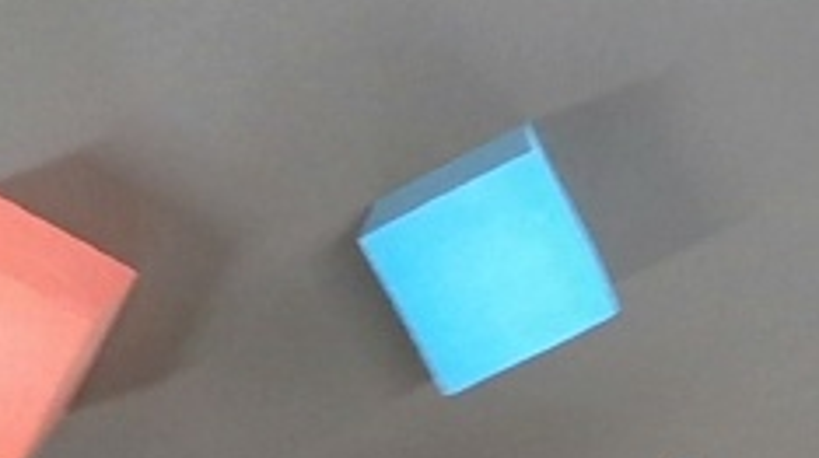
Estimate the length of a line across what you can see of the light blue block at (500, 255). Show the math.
Actual size ≈ 6.3 cm
Edges: (396, 307), (578, 217)
Apparent size = sqrt((578 - 396)^2 + (307 - 217)^2) = 203 px
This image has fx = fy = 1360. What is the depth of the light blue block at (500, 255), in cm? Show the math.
Depth = focal length * actual size / apparent size = 1360 * 6.3 / 203 = 42.2 cm
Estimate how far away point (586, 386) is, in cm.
49.3
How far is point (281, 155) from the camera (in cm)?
46.2
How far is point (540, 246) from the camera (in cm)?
41.7
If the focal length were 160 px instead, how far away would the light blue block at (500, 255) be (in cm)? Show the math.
Depth = focal length * actual size / apparent size = 160 * 6.3 / 203 = 5.0 cm
